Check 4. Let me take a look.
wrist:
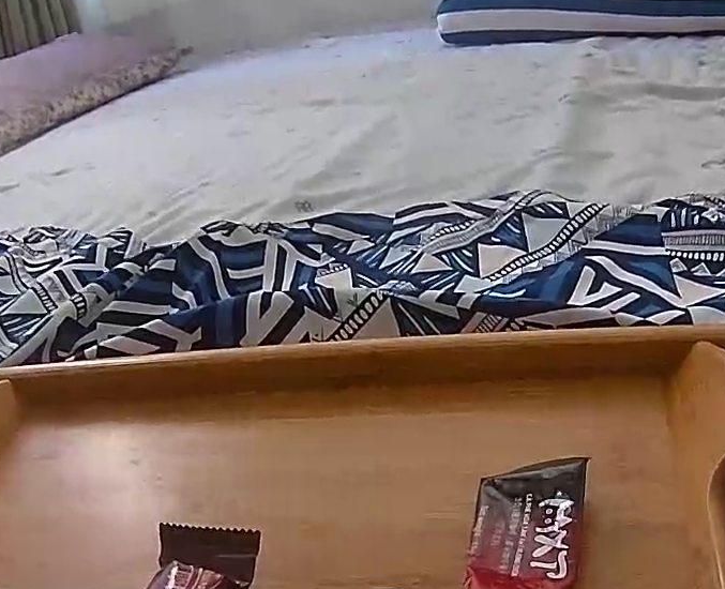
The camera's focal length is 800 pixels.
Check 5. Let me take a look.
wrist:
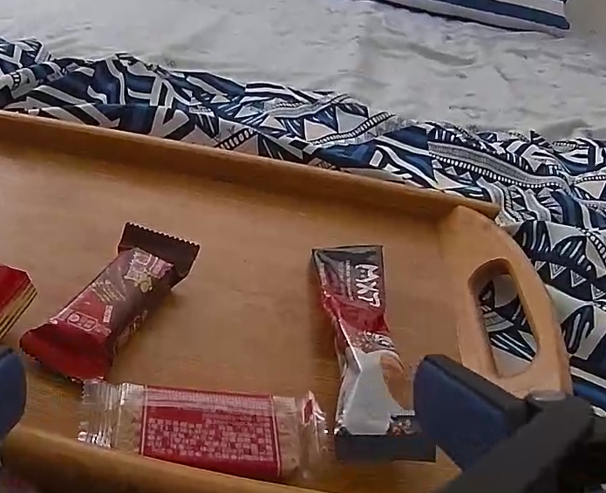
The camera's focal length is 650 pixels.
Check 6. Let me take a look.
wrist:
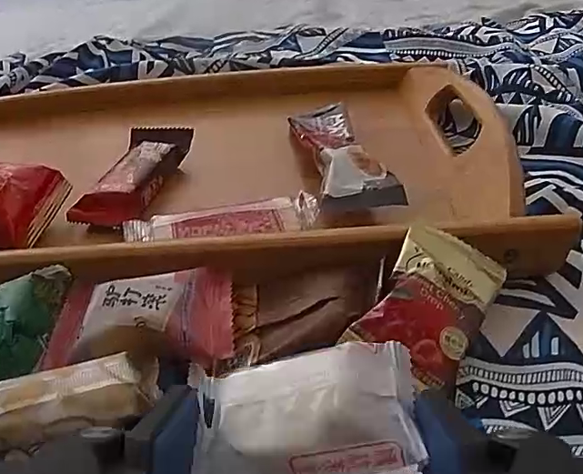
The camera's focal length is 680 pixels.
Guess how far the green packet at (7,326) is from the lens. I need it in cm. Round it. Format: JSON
{"value_cm": 22}

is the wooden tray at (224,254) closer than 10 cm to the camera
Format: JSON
{"value": false}

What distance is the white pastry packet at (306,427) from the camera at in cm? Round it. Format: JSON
{"value_cm": 13}

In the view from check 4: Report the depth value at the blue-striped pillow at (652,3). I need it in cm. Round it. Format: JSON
{"value_cm": 102}

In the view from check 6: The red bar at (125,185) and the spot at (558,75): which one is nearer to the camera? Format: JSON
{"value": "red bar at (125,185)"}

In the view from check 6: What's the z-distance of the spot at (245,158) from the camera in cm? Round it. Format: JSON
{"value_cm": 37}

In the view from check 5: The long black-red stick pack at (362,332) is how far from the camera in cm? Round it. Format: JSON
{"value_cm": 26}

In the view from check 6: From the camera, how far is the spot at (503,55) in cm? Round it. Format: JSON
{"value_cm": 54}

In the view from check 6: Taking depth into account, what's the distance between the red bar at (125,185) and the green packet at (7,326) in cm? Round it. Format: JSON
{"value_cm": 11}

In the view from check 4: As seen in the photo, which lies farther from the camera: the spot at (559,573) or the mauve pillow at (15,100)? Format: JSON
{"value": "mauve pillow at (15,100)"}

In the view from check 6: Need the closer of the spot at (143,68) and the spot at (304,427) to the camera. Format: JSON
{"value": "spot at (304,427)"}

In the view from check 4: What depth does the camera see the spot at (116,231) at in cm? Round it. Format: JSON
{"value_cm": 58}

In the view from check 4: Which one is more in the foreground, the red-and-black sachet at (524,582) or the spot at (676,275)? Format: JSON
{"value": "red-and-black sachet at (524,582)"}

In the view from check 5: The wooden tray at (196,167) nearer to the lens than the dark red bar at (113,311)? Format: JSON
{"value": false}

